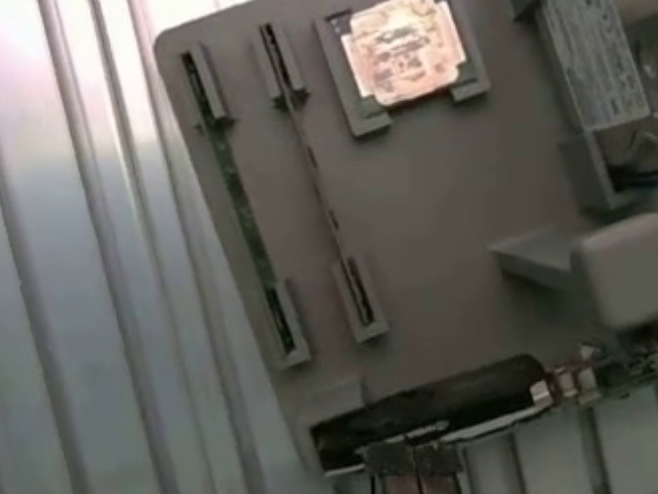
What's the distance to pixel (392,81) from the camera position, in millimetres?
344mm
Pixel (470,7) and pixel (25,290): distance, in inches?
9.6in
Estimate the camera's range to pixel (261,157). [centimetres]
36.0cm
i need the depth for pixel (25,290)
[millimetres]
373mm
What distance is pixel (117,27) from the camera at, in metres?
0.367m
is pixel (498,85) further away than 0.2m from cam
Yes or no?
yes
